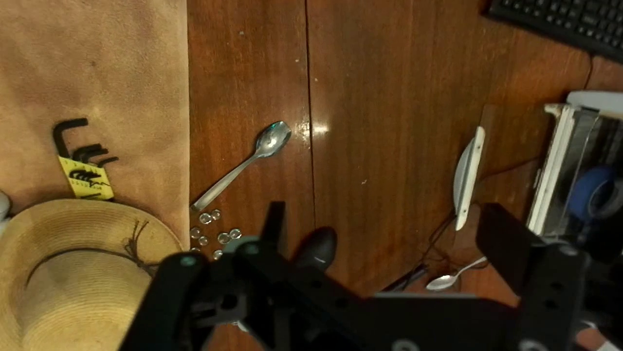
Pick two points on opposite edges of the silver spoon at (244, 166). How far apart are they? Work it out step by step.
Real span ~ 19.2 cm
Opposite edges: (202, 209), (286, 125)
Apparent span = sqrt((286 - 202)**2 + (209 - 125)**2) = 119 px
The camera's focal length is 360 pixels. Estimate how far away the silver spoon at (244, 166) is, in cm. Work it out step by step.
Depth = focal length * real span / apparent span = 360 * 19.2 / 119 = 58.1 cm
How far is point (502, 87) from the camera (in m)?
0.606
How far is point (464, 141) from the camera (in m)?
0.627
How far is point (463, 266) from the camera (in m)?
0.726
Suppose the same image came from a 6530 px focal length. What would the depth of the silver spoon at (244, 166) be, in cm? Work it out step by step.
Depth = focal length * real span / apparent span = 6530 * 19.2 / 119 = 1053.6 cm
